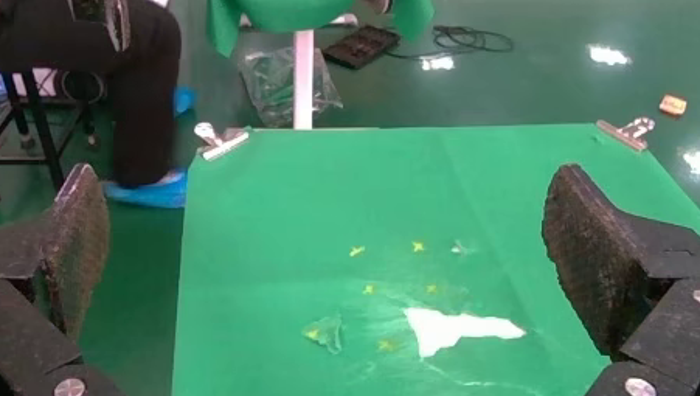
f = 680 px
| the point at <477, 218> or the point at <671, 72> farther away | point at <671, 72> |
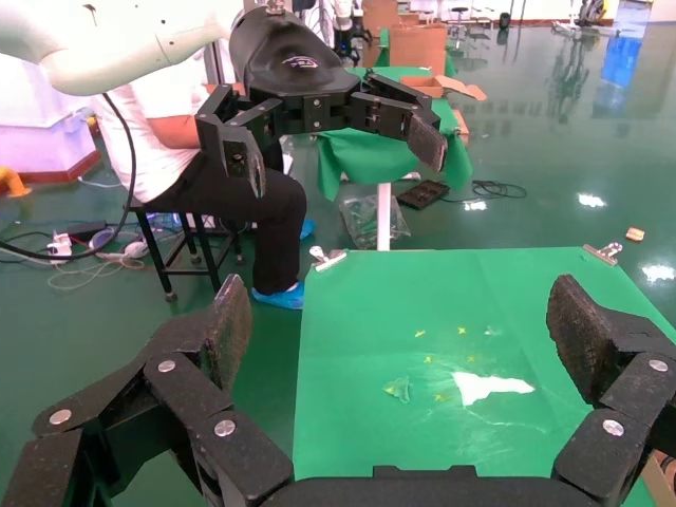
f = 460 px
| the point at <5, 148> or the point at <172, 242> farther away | point at <5, 148> |
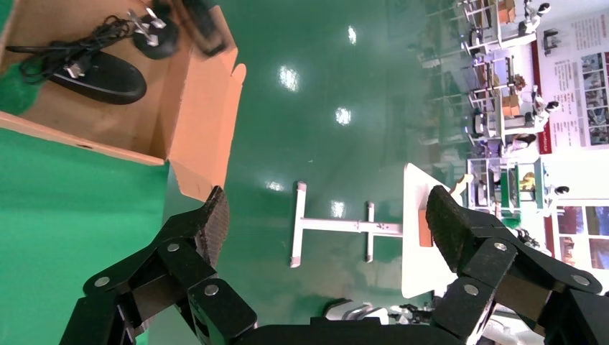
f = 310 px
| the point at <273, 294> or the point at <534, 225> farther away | point at <534, 225> |
